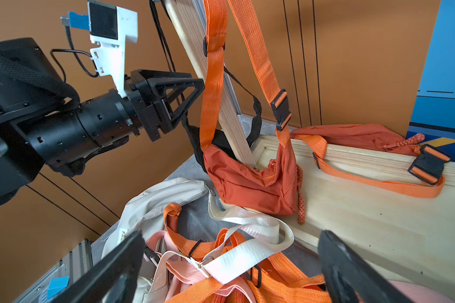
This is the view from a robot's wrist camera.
fingertip approach distance the orange strap located at (417, 191): 207 mm.
lateral correction for the orange strap located at (417, 191): Right.
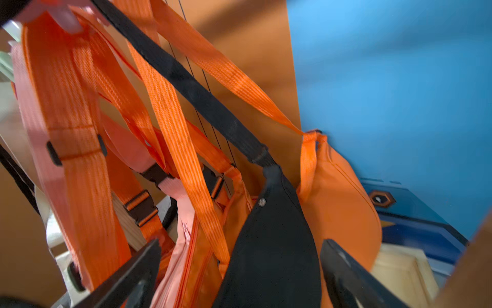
fingertip approach distance the black strap located at (211, 108): 96 mm.
lateral correction for the black strap located at (211, 108): Left.
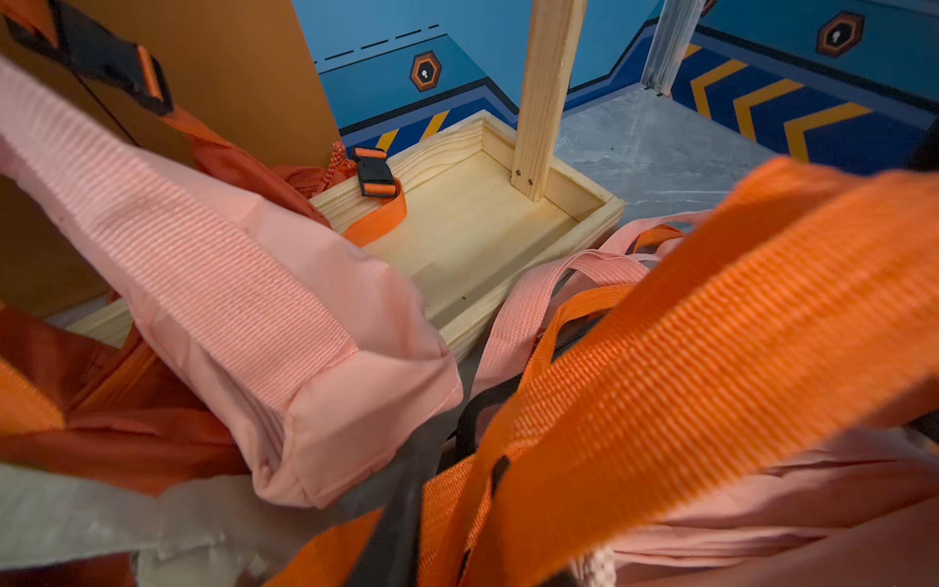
fingertip approach distance the strap located at (239, 302): 27 mm.
lateral correction for the strap located at (239, 302): Left.
